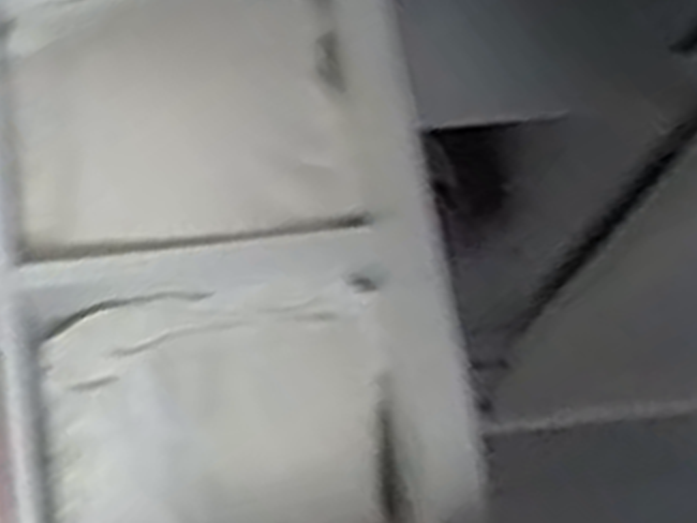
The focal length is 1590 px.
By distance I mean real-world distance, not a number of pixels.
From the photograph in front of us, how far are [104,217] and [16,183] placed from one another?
41mm

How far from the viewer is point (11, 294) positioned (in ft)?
1.908

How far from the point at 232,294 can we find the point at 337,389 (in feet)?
0.177

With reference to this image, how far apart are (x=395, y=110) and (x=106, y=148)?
113mm

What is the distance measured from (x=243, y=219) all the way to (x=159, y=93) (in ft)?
0.200

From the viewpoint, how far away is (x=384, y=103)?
627 mm

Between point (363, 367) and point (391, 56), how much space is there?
121 millimetres

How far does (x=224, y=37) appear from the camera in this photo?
2.091ft

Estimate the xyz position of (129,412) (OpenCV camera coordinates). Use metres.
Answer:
(-0.081, 0.056, 0.589)

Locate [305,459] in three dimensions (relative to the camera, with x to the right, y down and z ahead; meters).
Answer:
(-0.017, 0.075, 0.616)

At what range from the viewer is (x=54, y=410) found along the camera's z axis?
0.590 meters

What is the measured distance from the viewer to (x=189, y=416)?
1.966ft

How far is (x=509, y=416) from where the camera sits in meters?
1.622

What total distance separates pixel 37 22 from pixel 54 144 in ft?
0.192

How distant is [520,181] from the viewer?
1475mm

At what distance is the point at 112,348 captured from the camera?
1.990ft

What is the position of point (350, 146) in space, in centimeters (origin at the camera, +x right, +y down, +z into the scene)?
(0.1, -4.5, 63.3)

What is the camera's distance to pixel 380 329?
2.042 feet
